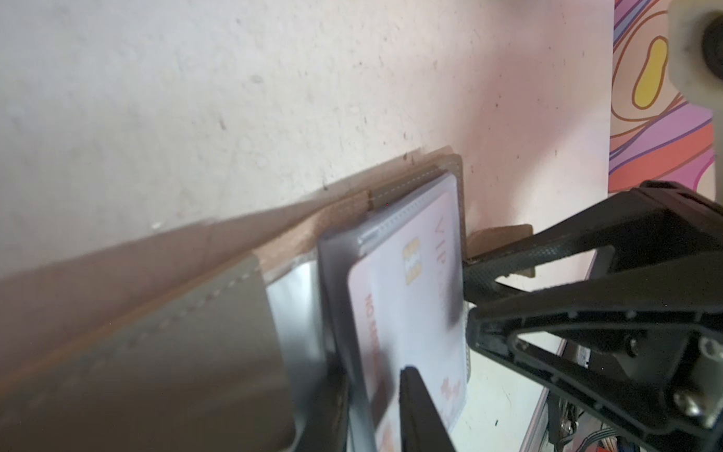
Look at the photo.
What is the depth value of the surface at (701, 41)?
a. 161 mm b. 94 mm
b

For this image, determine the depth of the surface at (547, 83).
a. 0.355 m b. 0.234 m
b

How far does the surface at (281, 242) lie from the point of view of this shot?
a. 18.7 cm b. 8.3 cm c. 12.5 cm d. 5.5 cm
b

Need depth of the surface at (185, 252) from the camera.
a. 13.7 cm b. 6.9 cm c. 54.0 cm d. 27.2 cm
b

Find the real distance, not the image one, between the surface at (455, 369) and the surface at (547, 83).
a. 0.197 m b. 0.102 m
a

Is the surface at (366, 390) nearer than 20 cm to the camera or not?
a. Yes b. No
a

